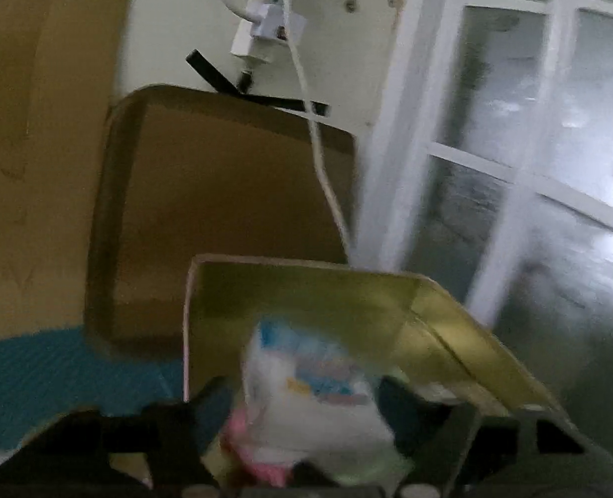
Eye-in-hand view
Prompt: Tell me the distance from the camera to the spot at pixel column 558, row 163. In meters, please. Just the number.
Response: 0.370

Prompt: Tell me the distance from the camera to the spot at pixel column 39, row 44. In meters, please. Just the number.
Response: 0.252

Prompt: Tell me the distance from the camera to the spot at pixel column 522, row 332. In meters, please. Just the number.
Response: 0.420

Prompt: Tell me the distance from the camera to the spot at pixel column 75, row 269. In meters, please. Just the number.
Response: 0.367

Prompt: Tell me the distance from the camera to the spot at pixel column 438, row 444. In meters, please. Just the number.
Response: 0.070

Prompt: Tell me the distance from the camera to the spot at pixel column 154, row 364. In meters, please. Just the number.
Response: 0.321

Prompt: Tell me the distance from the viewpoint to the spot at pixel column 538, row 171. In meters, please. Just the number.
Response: 0.384

